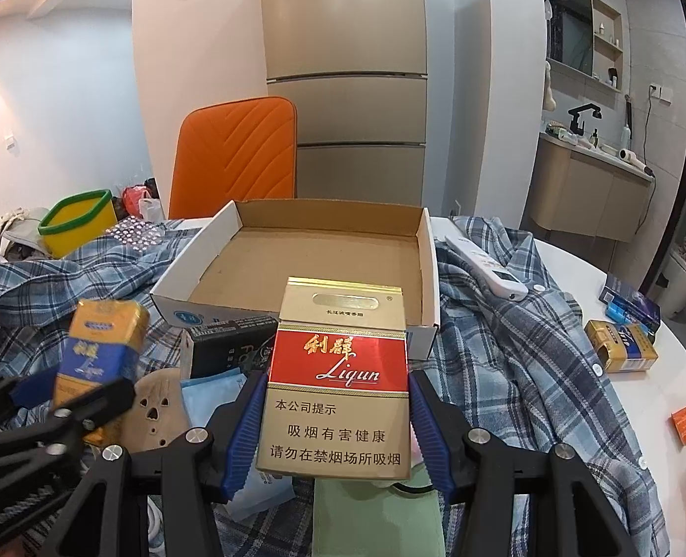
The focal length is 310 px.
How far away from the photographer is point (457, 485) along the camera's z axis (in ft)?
0.19

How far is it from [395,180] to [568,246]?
1461mm

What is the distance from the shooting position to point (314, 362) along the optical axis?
11.4cm

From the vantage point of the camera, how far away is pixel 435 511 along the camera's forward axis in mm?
125

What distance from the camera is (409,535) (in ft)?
0.37

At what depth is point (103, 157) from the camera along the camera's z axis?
2.18 m

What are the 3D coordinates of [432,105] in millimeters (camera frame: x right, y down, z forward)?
(448, -877, 1301)

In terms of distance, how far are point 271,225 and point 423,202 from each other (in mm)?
1396

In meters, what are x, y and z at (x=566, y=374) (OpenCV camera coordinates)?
(0.163, 0.067, 0.169)

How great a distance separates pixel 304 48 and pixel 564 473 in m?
1.07

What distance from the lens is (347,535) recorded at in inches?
4.55

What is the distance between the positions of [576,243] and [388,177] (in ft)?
5.07

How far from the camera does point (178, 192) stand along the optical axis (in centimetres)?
66.5

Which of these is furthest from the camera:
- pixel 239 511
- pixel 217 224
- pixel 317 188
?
pixel 317 188

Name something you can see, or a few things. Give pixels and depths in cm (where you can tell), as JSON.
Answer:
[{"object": "light blue tissue pack", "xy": [211, 394], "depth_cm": 15.4}, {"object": "green cloth", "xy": [377, 523], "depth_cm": 12.1}, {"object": "gold-and-red hard pack", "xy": [340, 360], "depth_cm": 11.5}, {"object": "black box", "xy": [229, 349], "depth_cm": 17.0}, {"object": "white remote", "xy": [486, 266], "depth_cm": 27.0}, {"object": "open cardboard box", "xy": [318, 271]}]

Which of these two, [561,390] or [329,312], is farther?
[561,390]

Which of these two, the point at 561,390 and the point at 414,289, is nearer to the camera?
the point at 561,390

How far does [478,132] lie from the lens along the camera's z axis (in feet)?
3.37
